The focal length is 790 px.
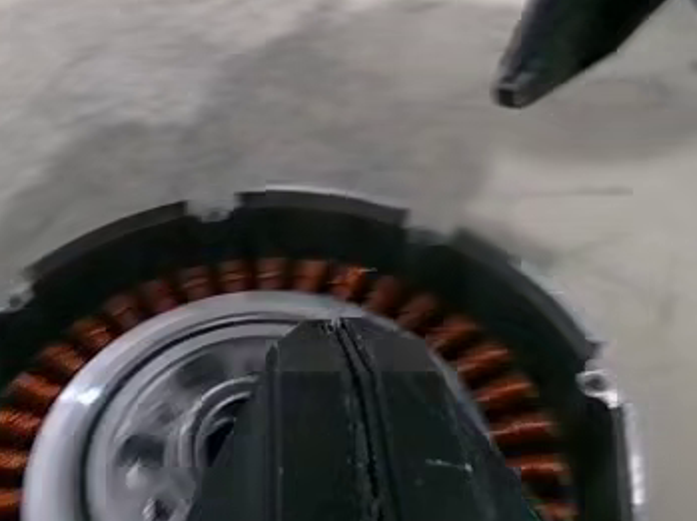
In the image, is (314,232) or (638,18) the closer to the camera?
(638,18)

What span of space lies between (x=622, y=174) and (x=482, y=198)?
29mm

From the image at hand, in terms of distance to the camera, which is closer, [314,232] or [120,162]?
[314,232]

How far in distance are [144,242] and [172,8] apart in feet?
0.399

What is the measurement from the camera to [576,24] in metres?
0.092

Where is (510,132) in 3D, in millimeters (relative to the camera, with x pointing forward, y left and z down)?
(173, -34, -27)

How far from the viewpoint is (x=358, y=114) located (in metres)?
0.181

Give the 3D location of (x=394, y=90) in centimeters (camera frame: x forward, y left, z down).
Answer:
(18.7, -1.0, -4.0)

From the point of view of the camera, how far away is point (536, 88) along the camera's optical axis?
0.314ft

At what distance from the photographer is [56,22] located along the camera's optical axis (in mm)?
216

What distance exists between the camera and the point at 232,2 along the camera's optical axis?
0.221 m

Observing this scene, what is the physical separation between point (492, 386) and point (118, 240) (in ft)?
0.198

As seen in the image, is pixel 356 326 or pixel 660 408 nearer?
pixel 356 326

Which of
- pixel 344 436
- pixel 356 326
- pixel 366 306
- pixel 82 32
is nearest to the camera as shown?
pixel 344 436

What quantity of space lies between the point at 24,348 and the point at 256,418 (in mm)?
54

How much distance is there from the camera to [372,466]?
0.218ft

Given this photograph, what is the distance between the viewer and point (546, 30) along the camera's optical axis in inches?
3.62

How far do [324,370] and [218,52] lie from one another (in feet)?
0.471

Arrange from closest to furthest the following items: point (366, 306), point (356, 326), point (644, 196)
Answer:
point (356, 326)
point (366, 306)
point (644, 196)

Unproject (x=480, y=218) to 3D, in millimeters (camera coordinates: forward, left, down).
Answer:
(155, -25, -8)

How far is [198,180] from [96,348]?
0.212 ft

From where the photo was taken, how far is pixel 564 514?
95 mm

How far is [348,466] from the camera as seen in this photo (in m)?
0.066
